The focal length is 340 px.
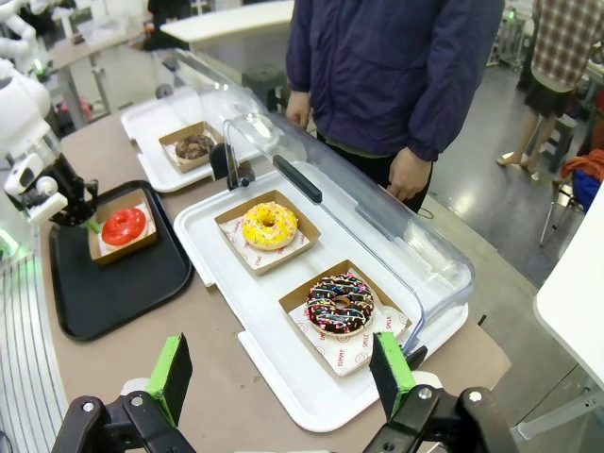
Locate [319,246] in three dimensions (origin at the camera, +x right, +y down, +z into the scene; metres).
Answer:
(0.028, 0.022, 0.565)

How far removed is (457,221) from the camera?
1.67 meters

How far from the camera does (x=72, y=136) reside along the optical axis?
2.911 ft

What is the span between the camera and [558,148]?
1872 millimetres

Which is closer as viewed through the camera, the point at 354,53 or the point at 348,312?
the point at 348,312

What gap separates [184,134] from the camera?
0.80 m

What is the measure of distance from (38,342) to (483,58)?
1039 millimetres

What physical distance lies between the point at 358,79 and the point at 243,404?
0.59 m

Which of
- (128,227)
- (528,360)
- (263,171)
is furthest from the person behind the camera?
(528,360)

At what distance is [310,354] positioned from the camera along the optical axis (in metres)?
0.44

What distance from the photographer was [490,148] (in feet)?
7.09

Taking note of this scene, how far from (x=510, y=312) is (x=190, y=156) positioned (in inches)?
55.13

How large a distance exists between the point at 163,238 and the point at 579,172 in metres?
1.99

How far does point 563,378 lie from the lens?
1046mm

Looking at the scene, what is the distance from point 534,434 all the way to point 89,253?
44.72 inches

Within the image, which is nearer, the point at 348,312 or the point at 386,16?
the point at 348,312

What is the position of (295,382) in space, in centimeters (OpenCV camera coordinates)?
(-0.9, 19.3, 41.3)

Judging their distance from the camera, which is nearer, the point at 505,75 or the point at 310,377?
the point at 310,377

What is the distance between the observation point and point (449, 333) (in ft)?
1.43

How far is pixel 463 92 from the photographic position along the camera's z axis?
49.3 cm

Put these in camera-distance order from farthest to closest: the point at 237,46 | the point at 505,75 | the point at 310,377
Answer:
1. the point at 505,75
2. the point at 237,46
3. the point at 310,377

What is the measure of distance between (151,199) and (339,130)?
17.07 inches

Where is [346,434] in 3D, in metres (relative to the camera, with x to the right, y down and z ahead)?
(0.054, 0.248, 0.368)
